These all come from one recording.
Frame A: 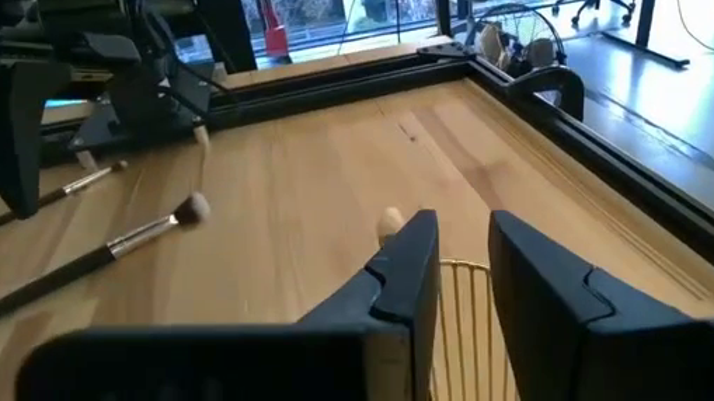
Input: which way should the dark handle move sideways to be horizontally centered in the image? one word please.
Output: right
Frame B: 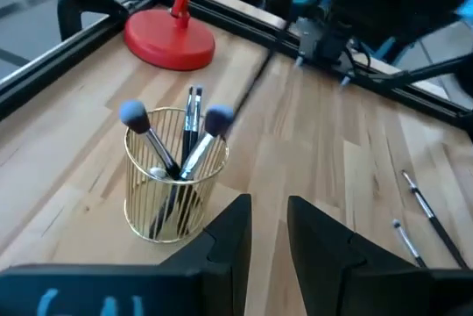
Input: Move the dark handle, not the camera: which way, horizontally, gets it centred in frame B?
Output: left
